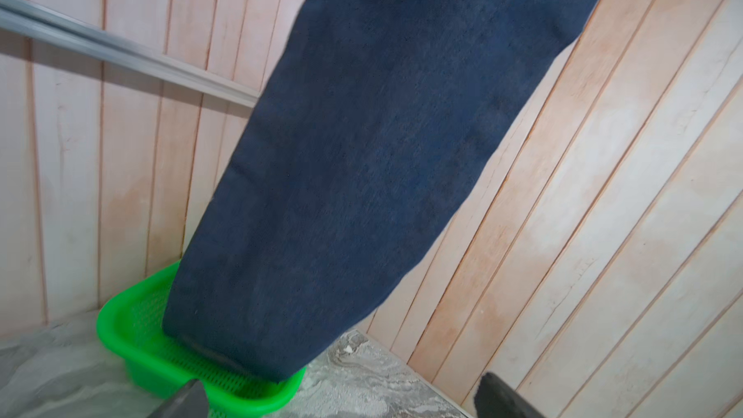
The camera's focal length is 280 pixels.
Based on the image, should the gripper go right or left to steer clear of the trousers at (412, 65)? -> left
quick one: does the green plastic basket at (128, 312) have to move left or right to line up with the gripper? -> right
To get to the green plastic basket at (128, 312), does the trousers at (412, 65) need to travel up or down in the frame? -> down
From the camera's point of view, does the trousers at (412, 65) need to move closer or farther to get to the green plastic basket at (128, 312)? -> farther
